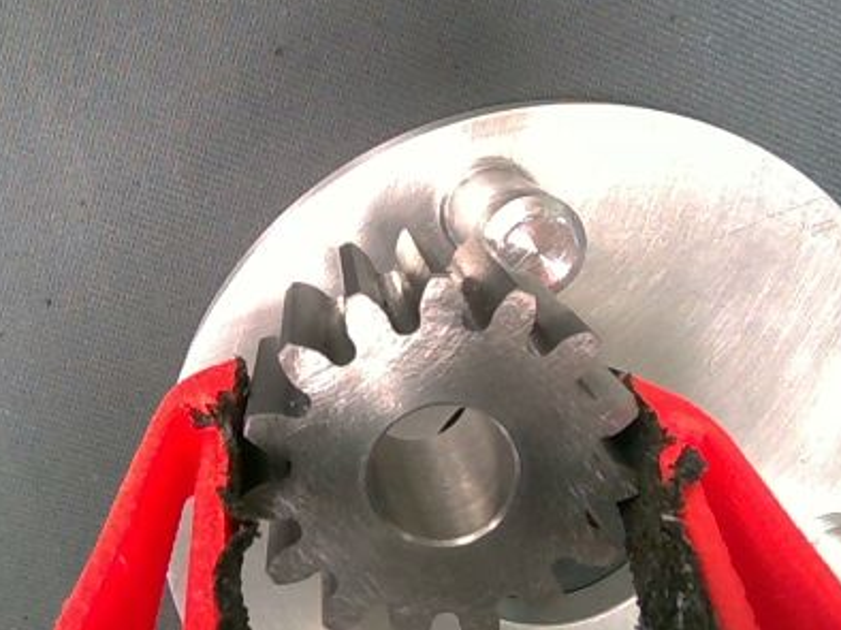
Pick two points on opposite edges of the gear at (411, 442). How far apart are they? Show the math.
Real span ≈ 3.6 cm
Opposite edges: (250, 438), (606, 448)
Span in pixels = sqrt((606 - 250)^2 + (448 - 438)^2) = 356 px
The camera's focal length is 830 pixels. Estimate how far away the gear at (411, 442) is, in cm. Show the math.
Depth = focal length * real span / span in pixels = 830 * 3.6 / 356 = 8.4 cm
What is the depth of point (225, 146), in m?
0.133
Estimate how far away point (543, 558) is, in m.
0.086
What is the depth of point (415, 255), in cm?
10.0
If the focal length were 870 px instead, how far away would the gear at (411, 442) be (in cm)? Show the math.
Depth = focal length * real span / span in pixels = 870 * 3.6 / 356 = 8.8 cm
